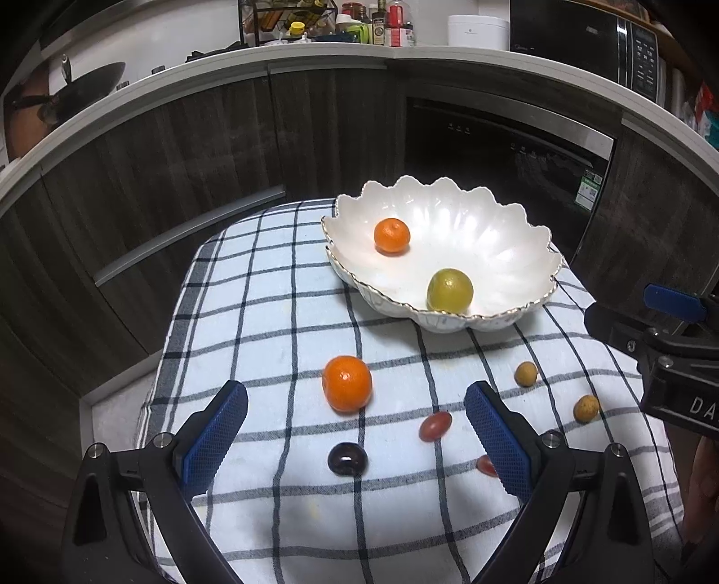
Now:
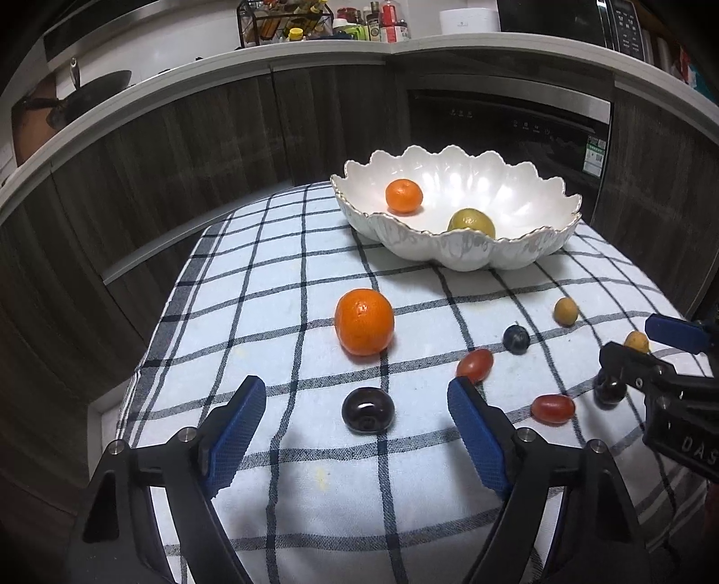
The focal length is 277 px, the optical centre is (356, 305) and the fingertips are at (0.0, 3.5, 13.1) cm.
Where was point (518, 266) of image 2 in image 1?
[491, 330]
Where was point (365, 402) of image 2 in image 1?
[345, 456]
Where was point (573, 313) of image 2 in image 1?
[532, 377]
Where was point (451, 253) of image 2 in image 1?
[427, 322]
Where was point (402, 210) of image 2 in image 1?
[390, 251]
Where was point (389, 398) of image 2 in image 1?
[364, 451]
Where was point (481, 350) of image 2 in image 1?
[442, 412]
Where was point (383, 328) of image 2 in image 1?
[361, 393]
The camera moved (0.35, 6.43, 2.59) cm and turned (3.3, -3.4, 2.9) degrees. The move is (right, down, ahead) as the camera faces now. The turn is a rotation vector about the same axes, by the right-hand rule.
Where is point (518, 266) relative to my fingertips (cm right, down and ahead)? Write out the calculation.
In image 1: (491, 330)
Lens distortion: too large to triangulate
Depth ≈ 20.4 cm
Right of the camera ≈ 13.8 cm
Down from the camera ≈ -3.3 cm
From the fingertips = (right, down, depth) - fingertips = (13.8, -3.3, 20.4) - (0.0, 3.5, 13.1) = (13.8, -6.8, 7.3) cm
Would closing now pinch that exact spot? no
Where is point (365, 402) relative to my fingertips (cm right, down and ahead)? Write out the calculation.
In image 1: (345, 456)
Lens distortion: too large to triangulate
Depth ≈ 14.0 cm
Right of the camera ≈ 0.5 cm
Down from the camera ≈ 5.1 cm
From the fingertips = (right, down, depth) - fingertips = (0.5, 5.1, 14.0) - (0.0, 3.5, 13.1) = (0.5, 1.6, 0.9) cm
Would closing now pinch that exact spot? no
